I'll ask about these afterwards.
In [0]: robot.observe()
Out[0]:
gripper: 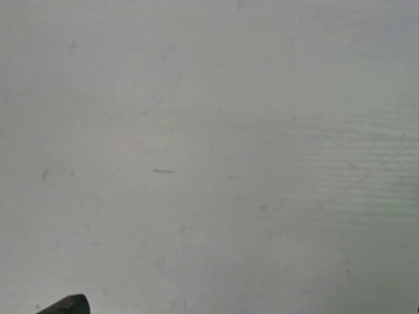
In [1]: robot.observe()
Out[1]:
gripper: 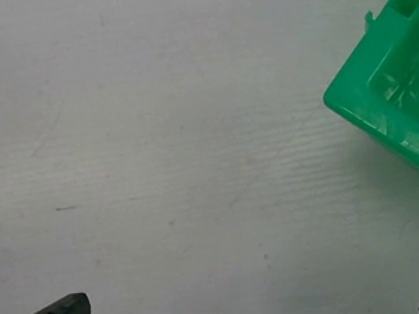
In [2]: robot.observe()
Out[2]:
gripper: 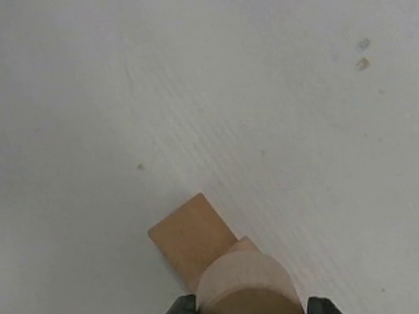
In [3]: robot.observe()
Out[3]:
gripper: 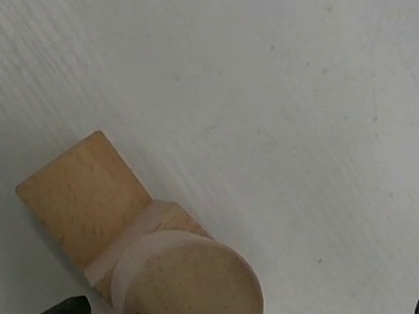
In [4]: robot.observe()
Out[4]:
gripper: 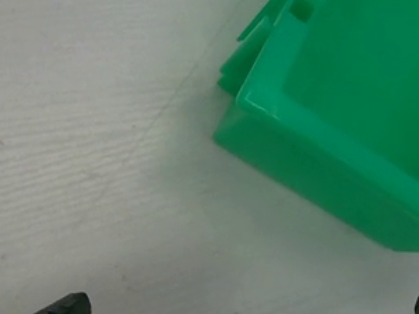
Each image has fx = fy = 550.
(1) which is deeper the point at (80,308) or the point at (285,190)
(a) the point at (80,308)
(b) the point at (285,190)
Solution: b
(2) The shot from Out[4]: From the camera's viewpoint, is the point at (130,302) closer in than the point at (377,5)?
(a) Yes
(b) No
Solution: a
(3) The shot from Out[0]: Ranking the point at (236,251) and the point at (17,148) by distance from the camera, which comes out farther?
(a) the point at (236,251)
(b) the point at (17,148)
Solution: b
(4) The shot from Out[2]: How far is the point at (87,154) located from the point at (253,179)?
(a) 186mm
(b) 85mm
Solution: b
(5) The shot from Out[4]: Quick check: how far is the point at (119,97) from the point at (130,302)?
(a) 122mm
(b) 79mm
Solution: b
